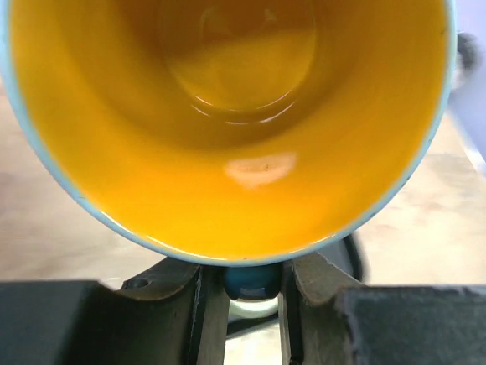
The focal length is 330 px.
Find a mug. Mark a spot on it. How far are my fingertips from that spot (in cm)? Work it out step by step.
Where the fingertips would meet: pixel (255, 220), depth ≈ 14.8 cm
Mug: pixel (231, 112), depth ≈ 13.8 cm
Ahead = object depth - fingertip depth = 13.8 - 14.8 = -1.0 cm
Right of the fingertips ≈ -1.0 cm
Down from the fingertips ≈ -4.7 cm
Distance = √(ahead² + right² + down²) = √((-1.0)² + (-1.0)² + (-4.7)²) = 4.9 cm
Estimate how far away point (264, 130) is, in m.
0.129
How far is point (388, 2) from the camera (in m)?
0.078
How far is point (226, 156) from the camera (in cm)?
11.2
